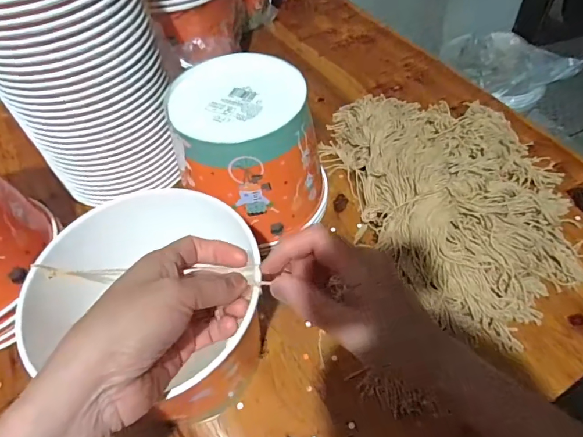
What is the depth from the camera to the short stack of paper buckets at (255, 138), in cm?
44.6
